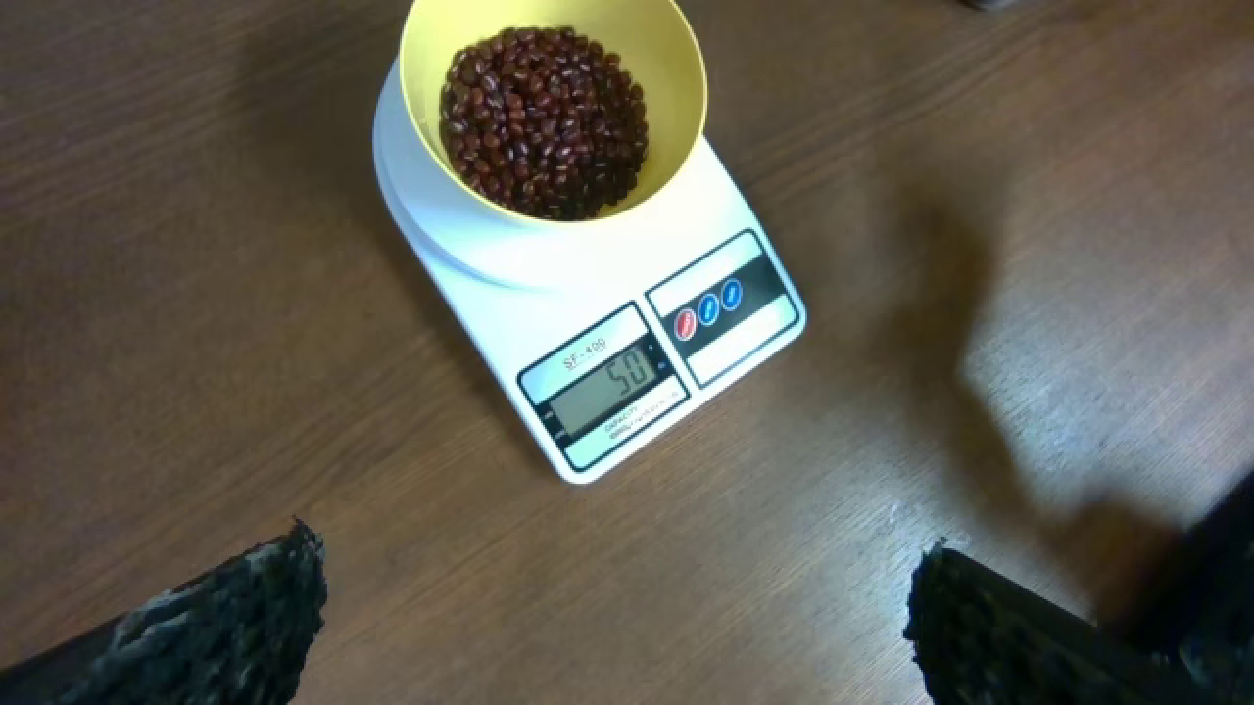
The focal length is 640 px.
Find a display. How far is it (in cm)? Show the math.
Pixel: (616, 380)
Edge pixels: (558, 420), (647, 359)
Span in the image = √((647 − 558)² + (420 − 359)²) = 108 px
True span ≈ 5.2 cm
Depth = focal length × true span ÷ span in the image = 640 × 5.2 ÷ 108 = 30.8 cm
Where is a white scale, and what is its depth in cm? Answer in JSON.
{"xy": [624, 312], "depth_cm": 30.6}
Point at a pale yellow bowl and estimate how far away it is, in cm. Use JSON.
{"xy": [651, 38], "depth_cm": 27.6}
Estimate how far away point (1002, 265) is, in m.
0.383
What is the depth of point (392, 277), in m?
0.307
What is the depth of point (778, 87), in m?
0.363
